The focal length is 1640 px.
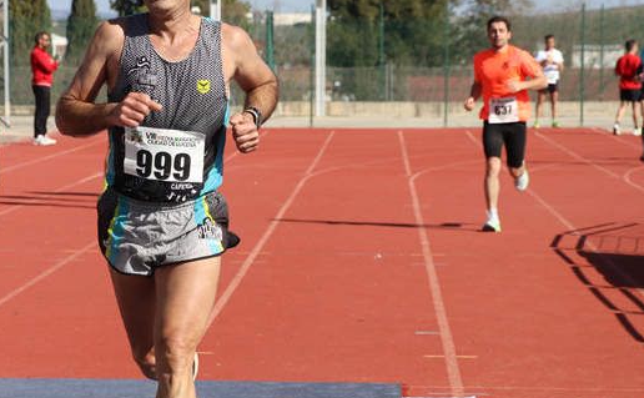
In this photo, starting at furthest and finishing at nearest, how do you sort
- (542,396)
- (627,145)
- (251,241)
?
1. (627,145)
2. (251,241)
3. (542,396)

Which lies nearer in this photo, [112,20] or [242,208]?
[112,20]

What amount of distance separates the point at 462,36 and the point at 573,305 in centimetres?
3959

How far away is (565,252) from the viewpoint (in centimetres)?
1469

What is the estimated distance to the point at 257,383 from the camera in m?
8.66

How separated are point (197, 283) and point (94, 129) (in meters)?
0.65

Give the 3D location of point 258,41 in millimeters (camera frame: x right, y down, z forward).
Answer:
(-1808, -4509, 47157)

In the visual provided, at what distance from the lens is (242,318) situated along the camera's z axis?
35.7 feet

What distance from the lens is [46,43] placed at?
3128 centimetres

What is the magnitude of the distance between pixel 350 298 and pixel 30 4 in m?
62.6

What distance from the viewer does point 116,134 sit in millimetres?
5746

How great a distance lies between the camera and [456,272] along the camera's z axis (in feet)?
43.8

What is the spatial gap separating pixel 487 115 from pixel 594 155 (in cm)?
1366

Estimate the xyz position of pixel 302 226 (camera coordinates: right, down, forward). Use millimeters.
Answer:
(-199, 282, 16919)

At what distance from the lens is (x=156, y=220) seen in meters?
5.74

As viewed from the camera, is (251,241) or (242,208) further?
(242,208)

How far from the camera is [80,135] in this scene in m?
5.95

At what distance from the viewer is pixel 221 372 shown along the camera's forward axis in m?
9.03

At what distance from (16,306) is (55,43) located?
176ft

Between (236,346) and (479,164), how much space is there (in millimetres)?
17631

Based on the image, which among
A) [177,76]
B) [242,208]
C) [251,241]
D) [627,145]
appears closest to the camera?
[177,76]

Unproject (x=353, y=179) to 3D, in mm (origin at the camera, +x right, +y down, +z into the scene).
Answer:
(459, -289, 23864)

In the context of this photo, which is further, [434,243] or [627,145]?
[627,145]
